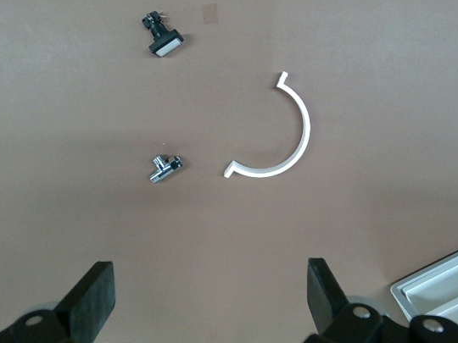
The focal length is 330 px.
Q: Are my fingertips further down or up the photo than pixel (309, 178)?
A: Down
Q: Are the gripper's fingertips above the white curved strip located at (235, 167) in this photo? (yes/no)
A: No
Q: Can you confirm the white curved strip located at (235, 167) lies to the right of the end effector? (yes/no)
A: Yes
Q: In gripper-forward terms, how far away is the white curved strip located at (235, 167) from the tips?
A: 376mm
